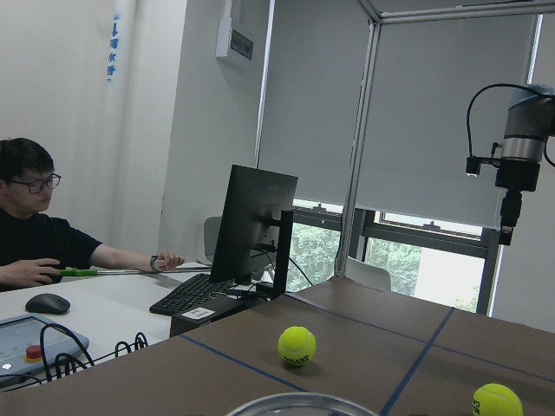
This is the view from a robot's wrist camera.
Prompt: Would the ball seen at (297, 341) make it through a 10 cm-wide passage?
Response: yes

